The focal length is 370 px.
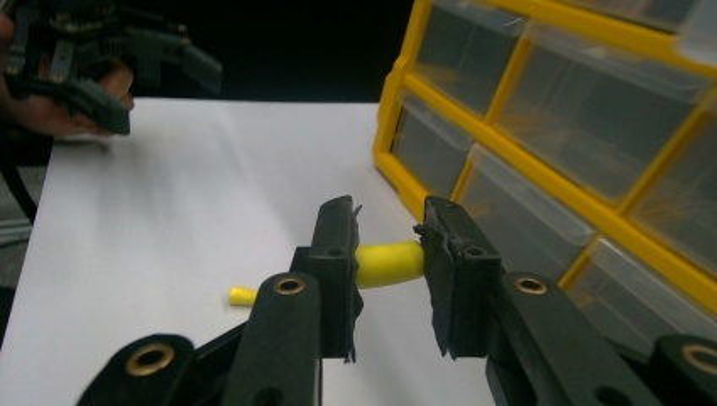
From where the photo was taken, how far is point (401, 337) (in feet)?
0.870

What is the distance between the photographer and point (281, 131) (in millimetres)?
481

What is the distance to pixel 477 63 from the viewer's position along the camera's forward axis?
11.90 inches

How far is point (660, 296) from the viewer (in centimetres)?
20.3

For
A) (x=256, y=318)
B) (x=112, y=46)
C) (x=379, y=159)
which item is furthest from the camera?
(x=379, y=159)

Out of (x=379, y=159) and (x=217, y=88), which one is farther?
(x=379, y=159)

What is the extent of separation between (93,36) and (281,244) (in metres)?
0.219

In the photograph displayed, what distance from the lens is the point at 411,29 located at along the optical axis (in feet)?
1.182

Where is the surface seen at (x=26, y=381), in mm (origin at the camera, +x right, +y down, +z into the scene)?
(-178, 96, 197)

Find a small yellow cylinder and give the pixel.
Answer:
(388, 263)

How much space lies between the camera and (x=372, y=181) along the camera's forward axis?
1.405 ft

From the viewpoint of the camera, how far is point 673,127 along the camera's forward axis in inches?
7.59

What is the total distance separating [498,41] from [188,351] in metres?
0.300

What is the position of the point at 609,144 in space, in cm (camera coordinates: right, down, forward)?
(15.3, -3.5, 22.2)

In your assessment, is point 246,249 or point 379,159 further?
point 379,159

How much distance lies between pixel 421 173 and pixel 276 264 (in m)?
0.180

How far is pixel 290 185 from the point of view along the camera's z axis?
1.280ft

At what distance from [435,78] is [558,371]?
0.336m
